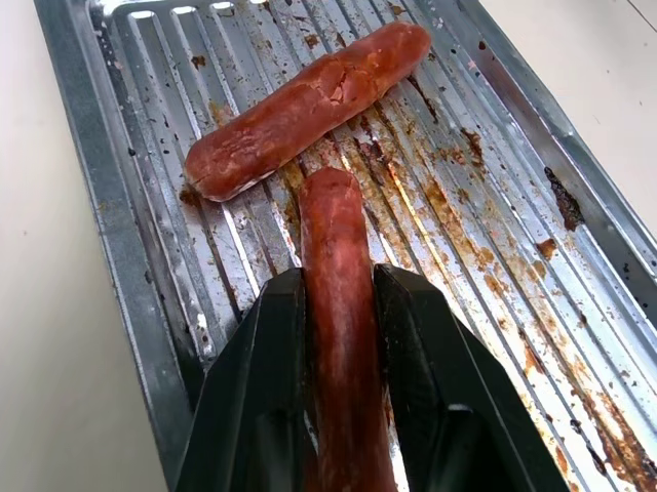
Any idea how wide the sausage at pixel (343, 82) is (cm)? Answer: 1.7
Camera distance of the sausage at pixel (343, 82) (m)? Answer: 0.114
